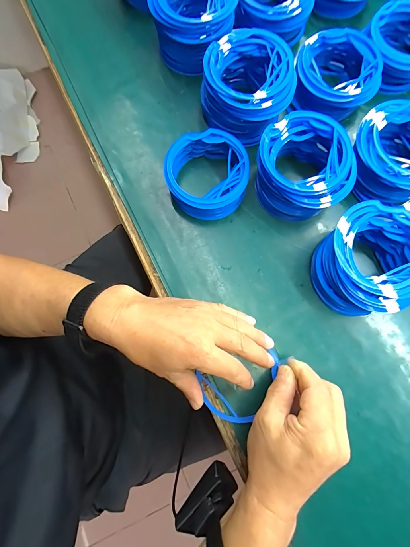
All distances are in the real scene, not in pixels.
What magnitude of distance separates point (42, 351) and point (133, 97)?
35.3 centimetres

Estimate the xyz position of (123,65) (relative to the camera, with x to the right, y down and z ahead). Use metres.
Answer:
(-0.119, -0.304, 0.396)

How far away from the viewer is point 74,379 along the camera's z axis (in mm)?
357

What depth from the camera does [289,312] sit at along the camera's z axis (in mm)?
318

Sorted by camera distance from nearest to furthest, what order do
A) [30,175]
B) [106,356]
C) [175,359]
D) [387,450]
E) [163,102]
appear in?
[175,359], [387,450], [163,102], [106,356], [30,175]

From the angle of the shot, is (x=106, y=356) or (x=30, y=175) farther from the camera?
(x=30, y=175)

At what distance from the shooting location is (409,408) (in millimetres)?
293

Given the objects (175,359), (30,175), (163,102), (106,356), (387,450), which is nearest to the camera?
(175,359)

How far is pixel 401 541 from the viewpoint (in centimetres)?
27.2

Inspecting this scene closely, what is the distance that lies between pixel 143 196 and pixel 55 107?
1.316 m

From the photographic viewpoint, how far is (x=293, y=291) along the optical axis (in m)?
0.322

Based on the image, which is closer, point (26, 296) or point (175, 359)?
point (175, 359)

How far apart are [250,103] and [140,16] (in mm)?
271

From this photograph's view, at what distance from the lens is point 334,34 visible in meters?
0.338

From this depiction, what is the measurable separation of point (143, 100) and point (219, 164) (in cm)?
14.1

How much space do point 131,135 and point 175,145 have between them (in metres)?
0.077

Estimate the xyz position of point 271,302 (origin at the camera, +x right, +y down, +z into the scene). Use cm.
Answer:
(7.8, 3.5, 32.0)

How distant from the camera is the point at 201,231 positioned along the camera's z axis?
1.111 feet

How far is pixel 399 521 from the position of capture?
0.274 meters

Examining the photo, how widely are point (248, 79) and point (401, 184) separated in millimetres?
238

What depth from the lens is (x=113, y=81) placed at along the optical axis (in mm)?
391

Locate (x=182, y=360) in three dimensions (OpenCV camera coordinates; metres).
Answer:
(-0.021, 0.079, 0.248)

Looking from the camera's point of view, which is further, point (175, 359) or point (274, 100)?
point (274, 100)
